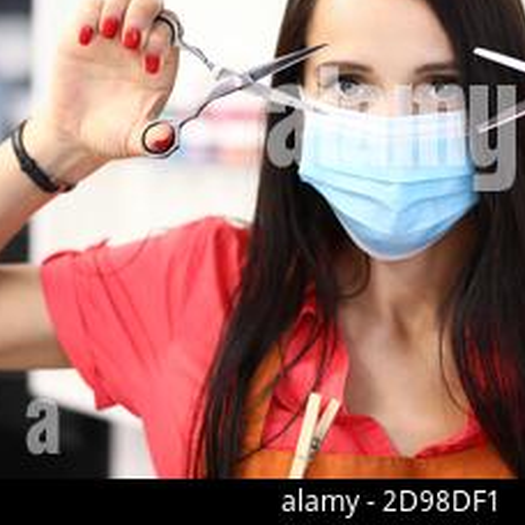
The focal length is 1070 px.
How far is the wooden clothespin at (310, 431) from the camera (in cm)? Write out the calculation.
Edge pixels: (320, 394), (296, 479)
True size: about 6.7 cm
Size in pixels = sqrt((320 - 296)^2 + (479 - 394)^2) = 88 px
Distance from the camera = focal length * true size / size in pixels = 1070 * 6.7 / 88 = 81.5 cm
